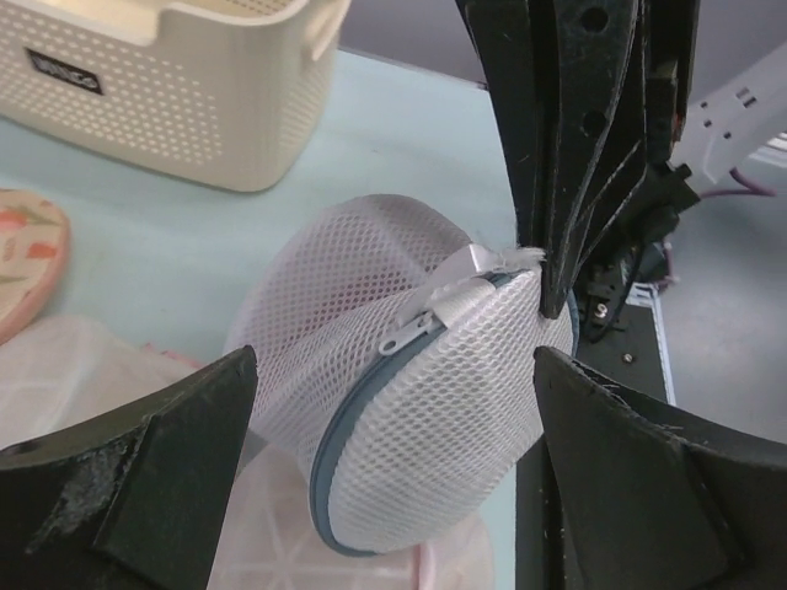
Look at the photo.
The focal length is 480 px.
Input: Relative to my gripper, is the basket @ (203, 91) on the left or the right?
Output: Looks like left.
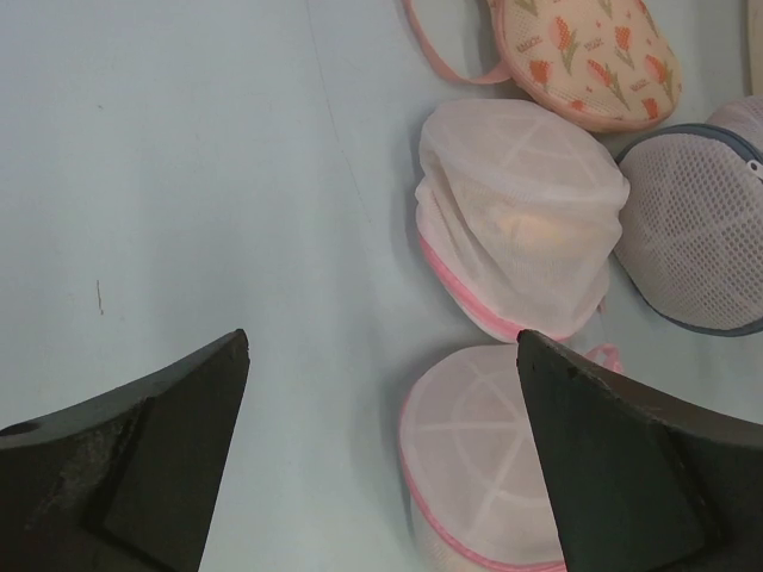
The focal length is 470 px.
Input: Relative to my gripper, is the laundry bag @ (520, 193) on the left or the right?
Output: Looks like right.
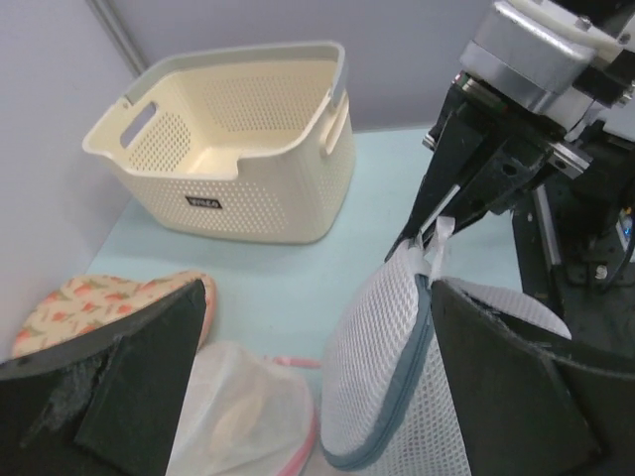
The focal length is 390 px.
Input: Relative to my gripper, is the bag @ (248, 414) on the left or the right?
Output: Looks like left.
